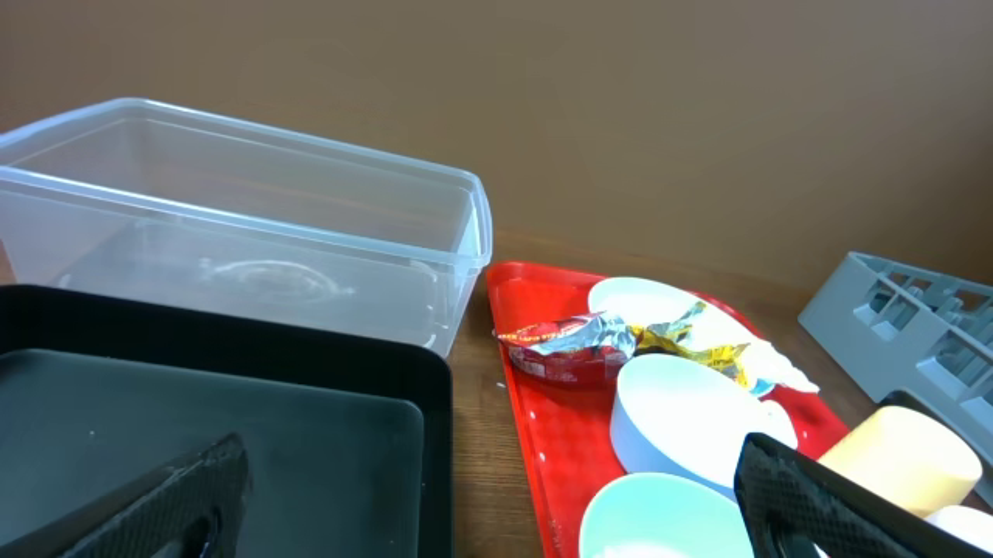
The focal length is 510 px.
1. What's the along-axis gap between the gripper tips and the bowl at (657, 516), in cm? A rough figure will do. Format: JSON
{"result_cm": 12}
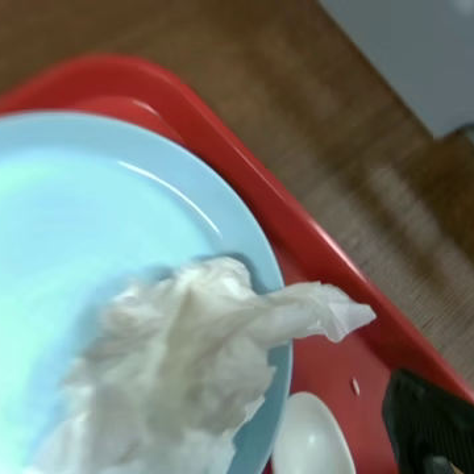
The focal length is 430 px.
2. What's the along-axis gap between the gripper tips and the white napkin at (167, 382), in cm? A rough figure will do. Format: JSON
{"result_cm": 4}
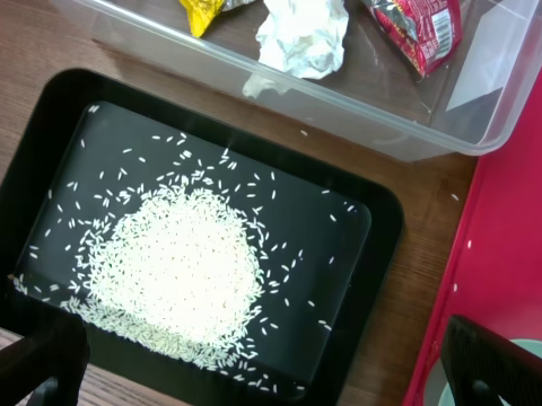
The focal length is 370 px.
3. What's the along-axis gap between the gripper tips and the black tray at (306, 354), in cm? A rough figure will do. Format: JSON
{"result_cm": 13}
